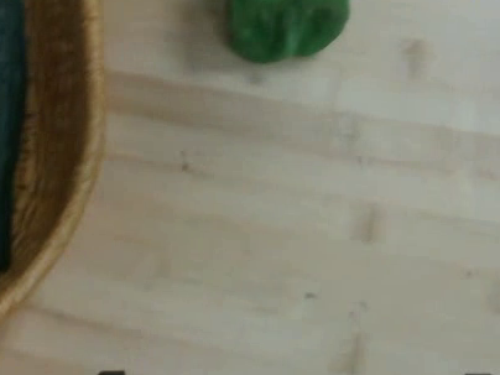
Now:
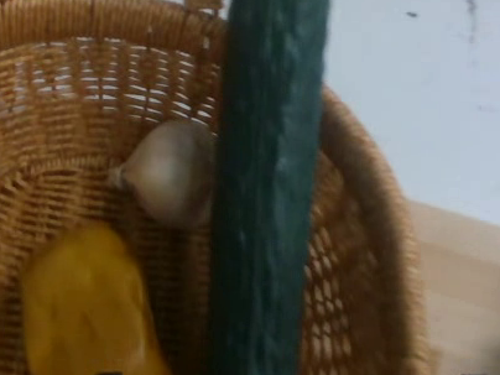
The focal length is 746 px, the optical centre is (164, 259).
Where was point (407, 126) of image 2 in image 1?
out of view
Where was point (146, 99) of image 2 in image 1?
out of view
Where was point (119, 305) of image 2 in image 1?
out of view
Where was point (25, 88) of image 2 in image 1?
out of view
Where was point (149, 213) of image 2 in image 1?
out of view
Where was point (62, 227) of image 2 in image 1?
out of view
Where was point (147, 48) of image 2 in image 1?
out of view
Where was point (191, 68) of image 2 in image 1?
out of view
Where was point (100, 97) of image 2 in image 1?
out of view
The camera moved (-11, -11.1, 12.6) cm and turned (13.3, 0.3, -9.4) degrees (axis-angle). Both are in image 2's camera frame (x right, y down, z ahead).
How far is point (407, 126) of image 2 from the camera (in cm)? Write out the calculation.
Match in image 1: out of view, so can't triangulate
Estimated depth ≈ 40.4 cm
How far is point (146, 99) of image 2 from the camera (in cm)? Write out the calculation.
Match in image 1: out of view, so can't triangulate
Estimated depth ≈ 35.8 cm
